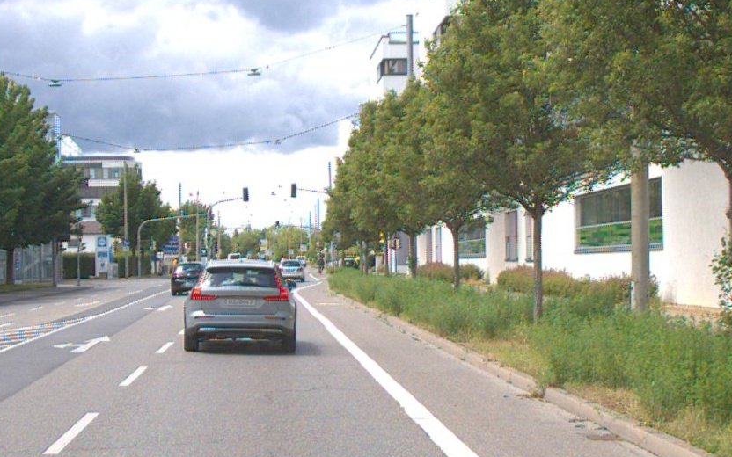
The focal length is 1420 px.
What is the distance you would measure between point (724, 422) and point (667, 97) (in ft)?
13.7

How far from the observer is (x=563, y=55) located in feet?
51.3

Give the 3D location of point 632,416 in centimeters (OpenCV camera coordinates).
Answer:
(237, 160, 1283)

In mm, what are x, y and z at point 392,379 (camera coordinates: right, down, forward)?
(327, 1805, 17797)

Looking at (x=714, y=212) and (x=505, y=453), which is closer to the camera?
(x=505, y=453)

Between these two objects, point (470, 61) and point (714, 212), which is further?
point (714, 212)

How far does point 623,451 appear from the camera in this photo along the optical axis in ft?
37.6

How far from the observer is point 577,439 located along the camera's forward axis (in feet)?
39.7

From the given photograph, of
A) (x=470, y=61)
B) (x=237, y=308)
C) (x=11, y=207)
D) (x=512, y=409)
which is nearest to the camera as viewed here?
(x=512, y=409)

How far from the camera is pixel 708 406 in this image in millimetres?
12174

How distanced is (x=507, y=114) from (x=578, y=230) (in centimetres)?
3087

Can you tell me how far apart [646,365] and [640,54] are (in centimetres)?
308

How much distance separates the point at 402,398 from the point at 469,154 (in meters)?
11.4

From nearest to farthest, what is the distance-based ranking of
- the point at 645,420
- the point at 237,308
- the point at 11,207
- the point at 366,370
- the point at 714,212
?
1. the point at 645,420
2. the point at 366,370
3. the point at 237,308
4. the point at 714,212
5. the point at 11,207

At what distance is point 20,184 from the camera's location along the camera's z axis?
75004 millimetres

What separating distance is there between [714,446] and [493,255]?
64.8 m

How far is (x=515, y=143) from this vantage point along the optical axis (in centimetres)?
2510

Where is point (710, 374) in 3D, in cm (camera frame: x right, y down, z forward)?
(290, 118, 1220)

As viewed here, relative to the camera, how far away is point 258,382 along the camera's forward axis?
55.9 ft

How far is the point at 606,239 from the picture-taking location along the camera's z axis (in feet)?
168

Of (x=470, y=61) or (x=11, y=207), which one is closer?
(x=470, y=61)

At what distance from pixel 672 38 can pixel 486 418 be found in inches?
157

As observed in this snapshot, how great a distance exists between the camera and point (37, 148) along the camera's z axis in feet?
252
